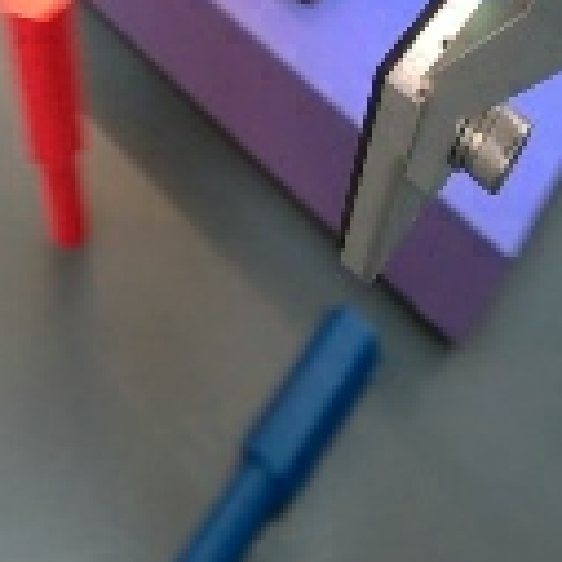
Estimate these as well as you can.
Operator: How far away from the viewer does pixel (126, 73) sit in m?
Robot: 0.310
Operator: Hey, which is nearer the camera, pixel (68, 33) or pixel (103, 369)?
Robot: pixel (68, 33)
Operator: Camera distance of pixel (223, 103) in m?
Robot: 0.292
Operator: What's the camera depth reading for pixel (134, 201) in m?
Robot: 0.284
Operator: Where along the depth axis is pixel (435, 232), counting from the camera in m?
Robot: 0.250
